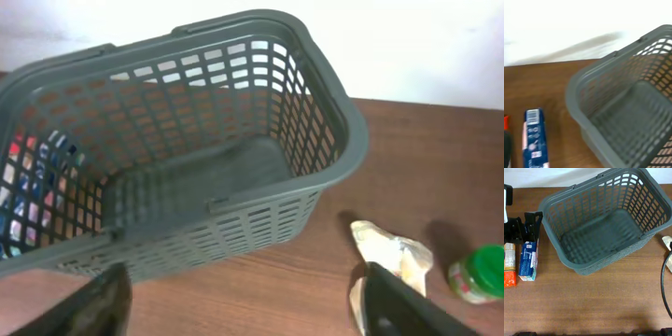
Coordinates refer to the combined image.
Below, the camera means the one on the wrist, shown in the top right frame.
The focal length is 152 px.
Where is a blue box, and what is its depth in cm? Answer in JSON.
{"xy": [535, 140], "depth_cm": 41.4}
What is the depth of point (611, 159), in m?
0.234
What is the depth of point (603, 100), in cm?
50.3
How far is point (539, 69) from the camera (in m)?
0.624
